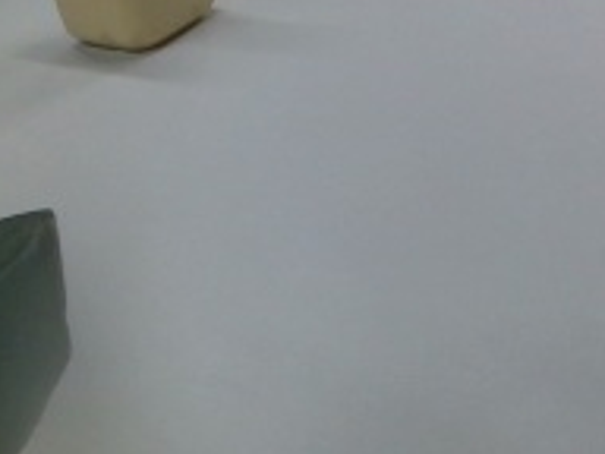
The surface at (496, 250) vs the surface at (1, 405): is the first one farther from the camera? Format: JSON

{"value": true}

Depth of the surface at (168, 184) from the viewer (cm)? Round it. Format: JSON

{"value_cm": 30}

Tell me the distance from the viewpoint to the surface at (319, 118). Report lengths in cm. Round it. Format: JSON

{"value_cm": 32}

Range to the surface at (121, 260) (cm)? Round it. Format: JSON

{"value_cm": 26}

